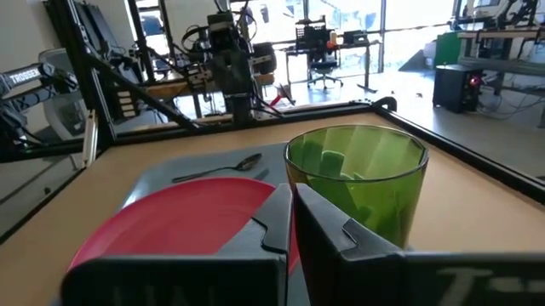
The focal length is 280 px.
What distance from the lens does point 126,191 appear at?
0.516 meters

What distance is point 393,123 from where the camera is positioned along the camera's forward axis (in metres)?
0.705

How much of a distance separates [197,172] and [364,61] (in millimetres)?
4161

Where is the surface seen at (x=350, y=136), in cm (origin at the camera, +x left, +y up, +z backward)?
(-6.5, 1.3, -22.4)

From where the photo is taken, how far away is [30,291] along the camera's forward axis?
12.40 inches

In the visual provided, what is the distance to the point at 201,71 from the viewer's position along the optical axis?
0.560 metres

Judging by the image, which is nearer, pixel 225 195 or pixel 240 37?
pixel 225 195

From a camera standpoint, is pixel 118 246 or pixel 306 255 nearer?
pixel 306 255

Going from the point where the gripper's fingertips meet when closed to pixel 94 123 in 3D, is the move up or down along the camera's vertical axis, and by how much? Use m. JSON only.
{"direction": "up", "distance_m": 0.094}

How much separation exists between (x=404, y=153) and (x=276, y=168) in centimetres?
29.0

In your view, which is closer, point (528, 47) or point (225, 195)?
point (225, 195)

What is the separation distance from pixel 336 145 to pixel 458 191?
25.0 centimetres

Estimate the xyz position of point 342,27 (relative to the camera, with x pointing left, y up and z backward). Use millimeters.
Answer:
(-1064, 1840, -4035)

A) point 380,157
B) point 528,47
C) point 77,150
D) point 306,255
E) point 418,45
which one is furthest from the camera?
point 418,45

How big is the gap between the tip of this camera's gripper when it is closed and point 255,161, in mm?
387

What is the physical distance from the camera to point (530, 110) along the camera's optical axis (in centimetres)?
316.8

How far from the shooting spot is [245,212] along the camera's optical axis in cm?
36.4

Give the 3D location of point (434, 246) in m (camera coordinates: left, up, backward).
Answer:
(-0.171, -0.097, -0.286)

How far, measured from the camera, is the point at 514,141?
2.487 meters

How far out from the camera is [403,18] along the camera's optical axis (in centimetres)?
401.7

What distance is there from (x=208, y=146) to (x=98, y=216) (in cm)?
30.3

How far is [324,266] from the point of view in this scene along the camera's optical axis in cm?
7.0

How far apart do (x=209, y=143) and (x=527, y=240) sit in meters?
0.616

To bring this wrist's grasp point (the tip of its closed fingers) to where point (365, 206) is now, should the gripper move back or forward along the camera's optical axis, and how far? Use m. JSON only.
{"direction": "forward", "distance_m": 0.052}

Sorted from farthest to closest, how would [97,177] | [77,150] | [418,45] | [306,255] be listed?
[418,45] > [77,150] > [97,177] > [306,255]

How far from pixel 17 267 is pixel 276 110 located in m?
0.668

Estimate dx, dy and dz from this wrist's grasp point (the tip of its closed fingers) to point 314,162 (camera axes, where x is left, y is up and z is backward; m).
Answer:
(-0.024, 0.011, -0.106)
